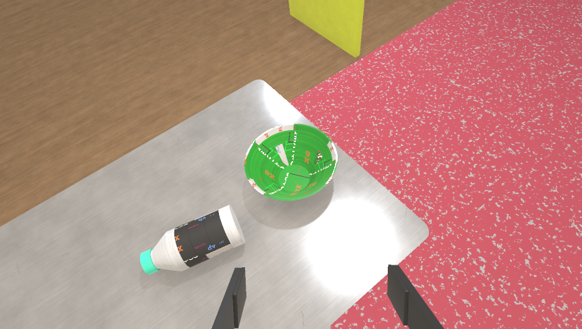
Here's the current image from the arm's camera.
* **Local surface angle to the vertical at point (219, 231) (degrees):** 63
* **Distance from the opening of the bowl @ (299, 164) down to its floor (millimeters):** 52
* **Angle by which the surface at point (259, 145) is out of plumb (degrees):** 33
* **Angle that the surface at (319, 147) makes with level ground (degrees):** 54
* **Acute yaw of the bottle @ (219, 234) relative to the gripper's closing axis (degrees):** 22
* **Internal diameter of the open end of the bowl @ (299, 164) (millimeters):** 128
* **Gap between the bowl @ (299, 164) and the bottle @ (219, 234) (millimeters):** 41
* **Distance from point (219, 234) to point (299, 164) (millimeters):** 170
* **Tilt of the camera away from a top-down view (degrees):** 34
